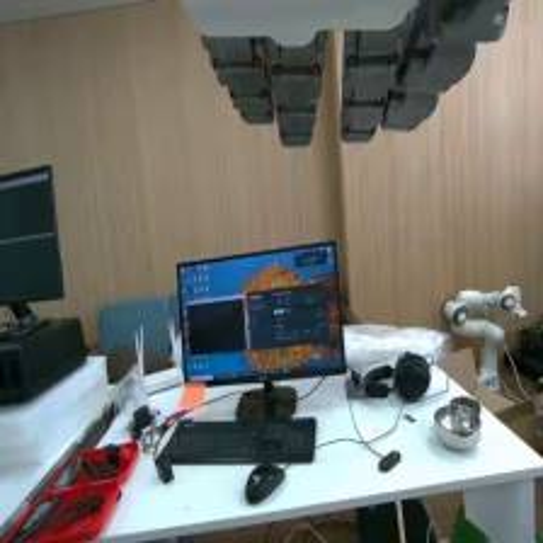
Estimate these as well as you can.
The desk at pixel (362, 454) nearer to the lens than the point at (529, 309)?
Yes.

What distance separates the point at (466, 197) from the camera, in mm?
Roughly 2645 millimetres.

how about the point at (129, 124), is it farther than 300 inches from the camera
No.

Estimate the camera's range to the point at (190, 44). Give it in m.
Roughly 2.663 metres.

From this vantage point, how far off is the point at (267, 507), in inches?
Roughly 29.2 inches.

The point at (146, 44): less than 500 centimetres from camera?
Yes.

